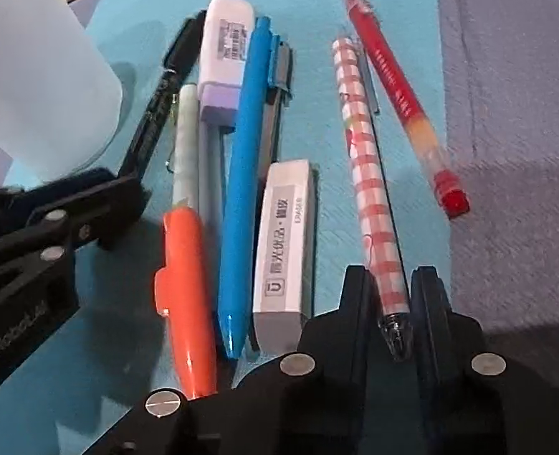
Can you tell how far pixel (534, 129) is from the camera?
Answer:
13.2 cm from the camera.
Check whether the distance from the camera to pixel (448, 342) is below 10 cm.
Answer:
Yes.
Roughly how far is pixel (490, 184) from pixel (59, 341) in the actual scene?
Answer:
Approximately 17.6 cm.
